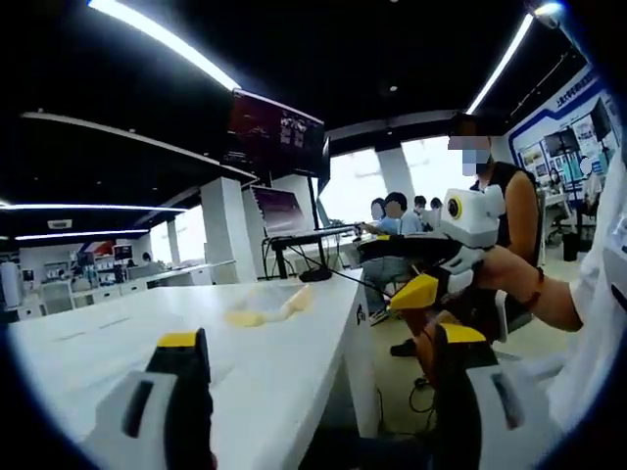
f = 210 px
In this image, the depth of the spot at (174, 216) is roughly 15.9 feet.
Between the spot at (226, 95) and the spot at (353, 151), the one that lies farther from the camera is the spot at (353, 151).
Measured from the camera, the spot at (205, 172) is 12.7 feet away.
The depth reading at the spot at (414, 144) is 13.7 feet.
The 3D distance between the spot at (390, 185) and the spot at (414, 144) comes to 4.1 feet.
